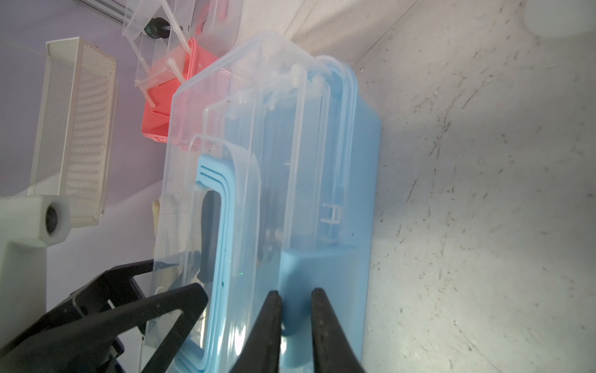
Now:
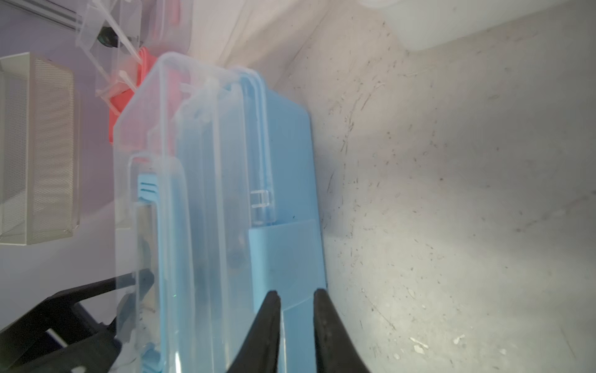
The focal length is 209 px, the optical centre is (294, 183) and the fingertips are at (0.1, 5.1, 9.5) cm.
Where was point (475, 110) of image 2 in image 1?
out of view
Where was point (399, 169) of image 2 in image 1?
[519, 180]
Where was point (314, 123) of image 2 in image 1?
[392, 122]
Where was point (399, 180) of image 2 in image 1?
[520, 193]
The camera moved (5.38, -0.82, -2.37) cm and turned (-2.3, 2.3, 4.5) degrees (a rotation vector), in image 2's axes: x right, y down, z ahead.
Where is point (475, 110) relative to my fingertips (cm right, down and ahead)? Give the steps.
In image 1: out of view, so can't triangulate
Depth by eye ≈ 13.0 cm
Right of the camera ≈ 11.3 cm
Down from the camera ≈ -4.2 cm
Offset = (right, down, depth) - fingertips = (11.3, -4.2, 13.0) - (0.1, 5.1, 9.5) = (11.2, -9.3, 3.5) cm
If I closed now, would that point be between the fingertips? no
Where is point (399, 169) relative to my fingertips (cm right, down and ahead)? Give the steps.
In image 1: (519, 180)
Lens distortion: small
Corrected for the turn = (519, 180) rotated by (2.3, -2.3, -4.5) degrees = (501, 155)
Parallax in x = 501 - 399 = 102 px
Pixels from centre = 501 - 294 = 207 px
Depth = (focal length * move right - pixels from centre * move ahead) / parallax = (209 * 5.38 - 207 * (-2.37)) / 102 = (1124.42 - (-490.59)) / 102 = 1615.01 / 102 = 15.8 cm
Right of the camera ≈ 7.9 cm
Down from the camera ≈ -0.9 cm
Offset = (right, down, depth) - fingertips = (7.9, -0.9, 15.8) - (0.1, 5.1, 9.5) = (7.8, -6.0, 6.3) cm
If I closed now, would that point be between the fingertips? no
